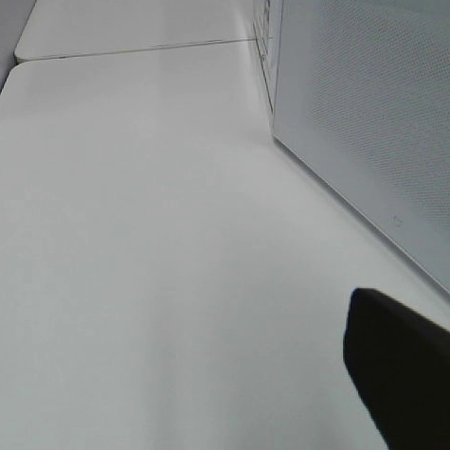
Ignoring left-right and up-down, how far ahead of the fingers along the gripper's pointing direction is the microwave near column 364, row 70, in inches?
Looks like 10.6 inches.
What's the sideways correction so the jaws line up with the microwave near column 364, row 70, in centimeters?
Approximately 16.1 centimeters to the right.
